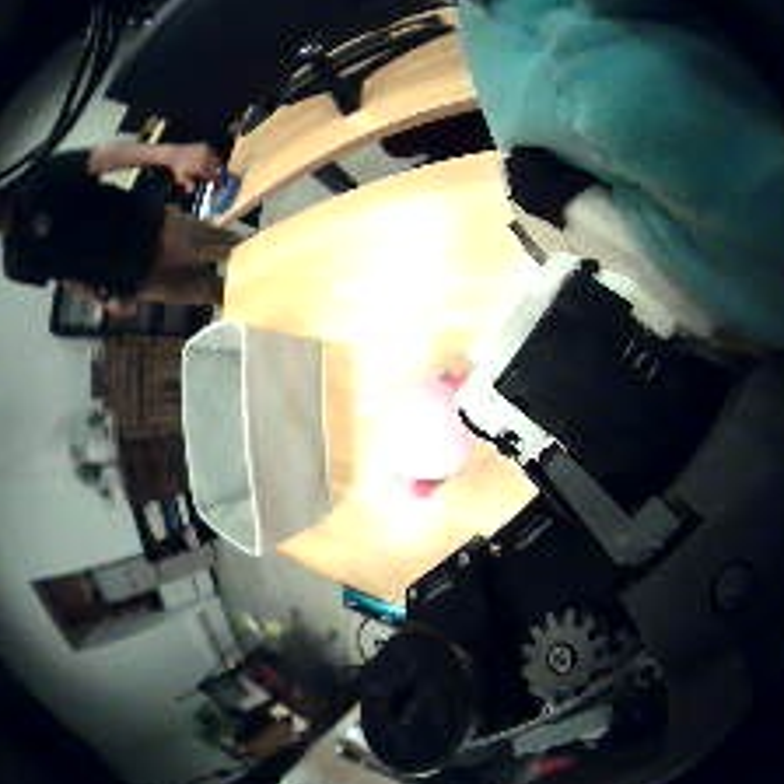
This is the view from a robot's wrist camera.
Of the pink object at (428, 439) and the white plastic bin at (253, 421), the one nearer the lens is the pink object.
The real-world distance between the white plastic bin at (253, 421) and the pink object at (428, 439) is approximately 22.6 centimeters.
